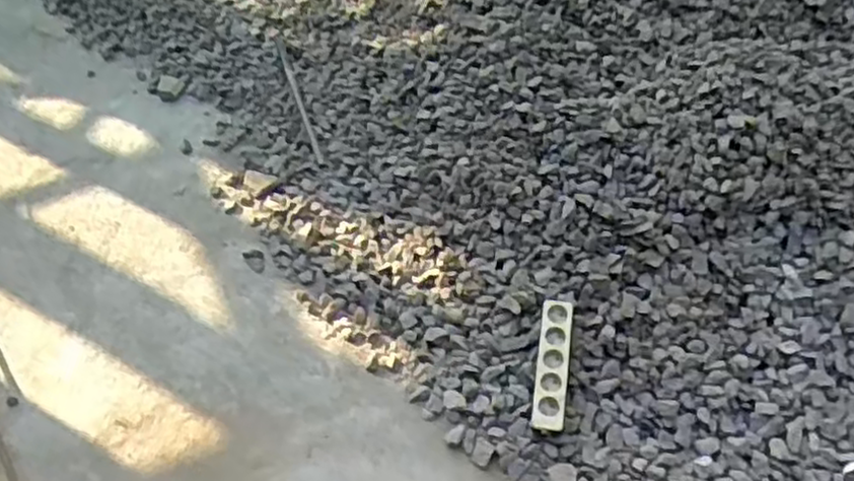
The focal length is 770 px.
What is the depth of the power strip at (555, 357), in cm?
150.6
